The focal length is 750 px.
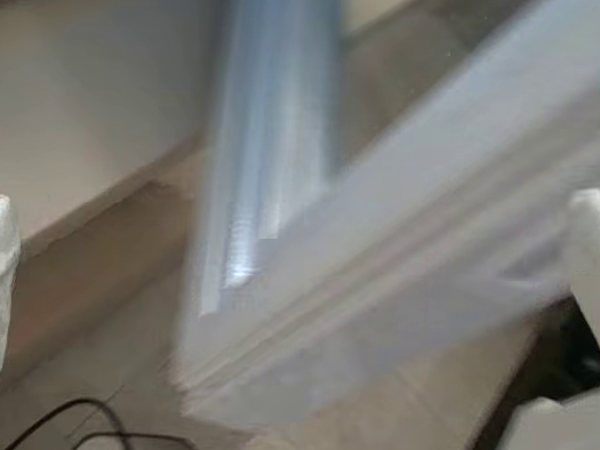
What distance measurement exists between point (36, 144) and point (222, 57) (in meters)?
0.140

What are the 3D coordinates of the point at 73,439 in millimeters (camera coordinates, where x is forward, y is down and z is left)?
(1177, 352, 375)

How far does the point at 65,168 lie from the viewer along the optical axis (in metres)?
0.366

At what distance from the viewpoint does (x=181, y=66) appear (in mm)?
442

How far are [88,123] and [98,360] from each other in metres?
0.957

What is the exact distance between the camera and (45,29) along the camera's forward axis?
39.6cm

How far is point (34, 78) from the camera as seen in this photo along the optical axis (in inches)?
14.94

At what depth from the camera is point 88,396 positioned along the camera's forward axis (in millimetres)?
1230

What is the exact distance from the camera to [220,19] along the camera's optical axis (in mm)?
481

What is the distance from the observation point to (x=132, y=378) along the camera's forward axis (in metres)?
1.288

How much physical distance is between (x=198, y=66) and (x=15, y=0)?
0.363ft

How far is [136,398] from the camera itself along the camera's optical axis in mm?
1279

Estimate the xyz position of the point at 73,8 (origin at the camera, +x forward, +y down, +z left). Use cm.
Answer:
(41.4, -12.2, 12.9)

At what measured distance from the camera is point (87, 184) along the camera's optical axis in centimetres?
36.9

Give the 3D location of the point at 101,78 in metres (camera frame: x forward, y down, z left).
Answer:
(0.405, -0.081, 0.111)
